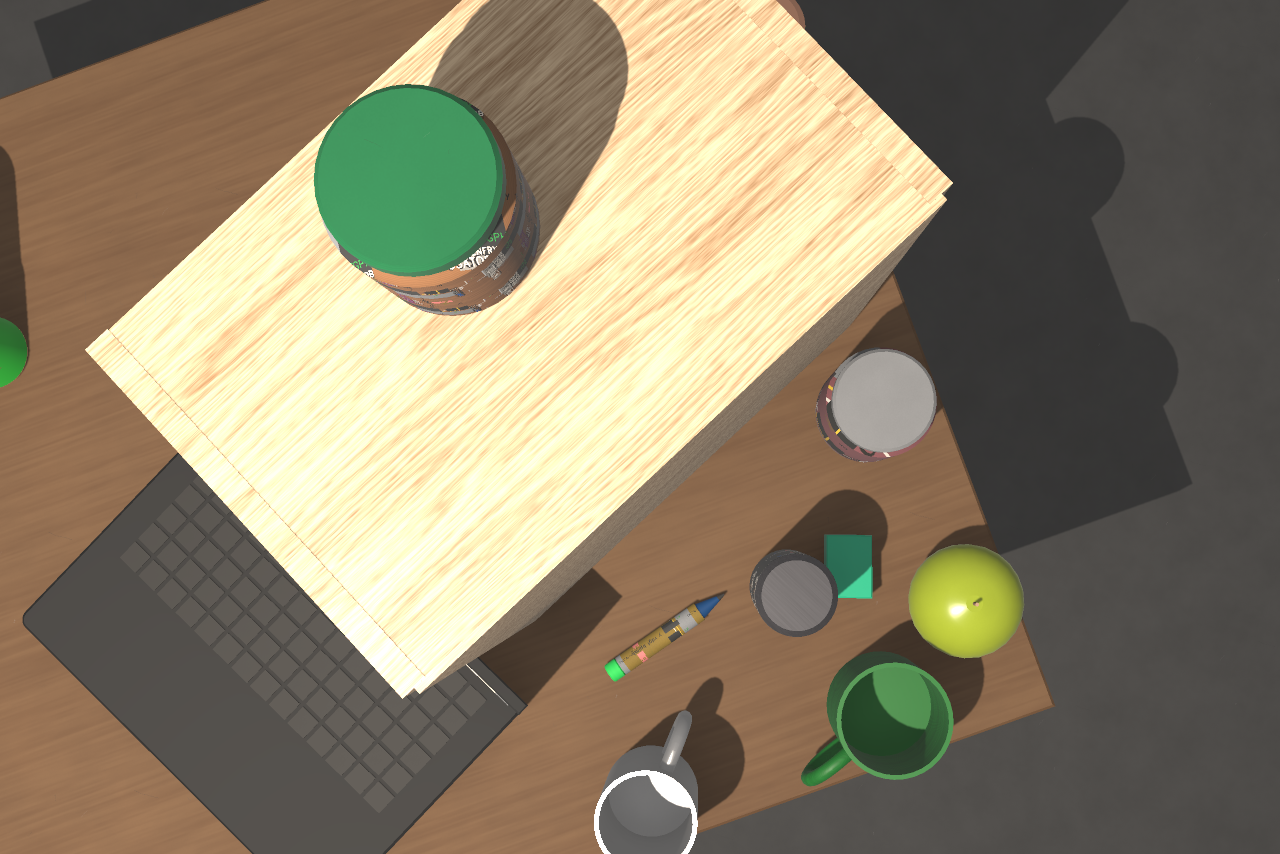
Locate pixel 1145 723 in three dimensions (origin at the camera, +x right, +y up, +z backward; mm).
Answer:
(584, -342, -1876)

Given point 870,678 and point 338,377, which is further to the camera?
point 870,678

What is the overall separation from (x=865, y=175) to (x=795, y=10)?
388 mm

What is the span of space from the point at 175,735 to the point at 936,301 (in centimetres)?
107.5

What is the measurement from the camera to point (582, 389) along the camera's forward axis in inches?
27.58

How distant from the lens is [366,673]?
45.82 inches

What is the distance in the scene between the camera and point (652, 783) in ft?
3.80

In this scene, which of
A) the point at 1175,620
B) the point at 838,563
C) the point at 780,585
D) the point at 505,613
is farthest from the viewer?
the point at 1175,620

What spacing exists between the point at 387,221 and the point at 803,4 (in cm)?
144.0

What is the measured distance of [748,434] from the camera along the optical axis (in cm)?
117.4

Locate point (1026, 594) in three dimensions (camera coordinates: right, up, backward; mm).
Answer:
(449, -195, -1889)

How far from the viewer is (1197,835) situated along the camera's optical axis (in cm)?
186.7

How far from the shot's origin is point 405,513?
0.70m

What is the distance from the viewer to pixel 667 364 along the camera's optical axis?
0.70m

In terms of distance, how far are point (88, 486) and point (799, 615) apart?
0.54 m

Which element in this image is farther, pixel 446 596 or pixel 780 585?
pixel 780 585

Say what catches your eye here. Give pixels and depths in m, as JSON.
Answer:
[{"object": "mug", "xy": [650, 800], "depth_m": 1.159}, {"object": "block", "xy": [850, 564], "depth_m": 1.138}]

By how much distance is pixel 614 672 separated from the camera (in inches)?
45.46
